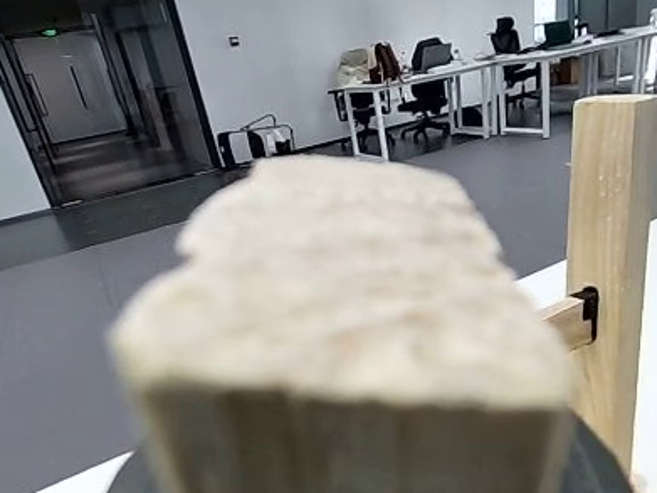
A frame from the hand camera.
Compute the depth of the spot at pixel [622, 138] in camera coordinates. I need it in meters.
0.180 m
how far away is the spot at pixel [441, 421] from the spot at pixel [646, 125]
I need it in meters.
0.178 m
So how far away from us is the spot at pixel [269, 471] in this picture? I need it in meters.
0.050 m
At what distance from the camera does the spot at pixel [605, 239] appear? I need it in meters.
0.192 m
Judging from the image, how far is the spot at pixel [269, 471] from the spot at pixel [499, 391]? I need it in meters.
0.024 m
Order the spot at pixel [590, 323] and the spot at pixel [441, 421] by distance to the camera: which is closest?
the spot at pixel [441, 421]
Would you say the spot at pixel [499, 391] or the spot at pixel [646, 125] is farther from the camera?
the spot at pixel [646, 125]
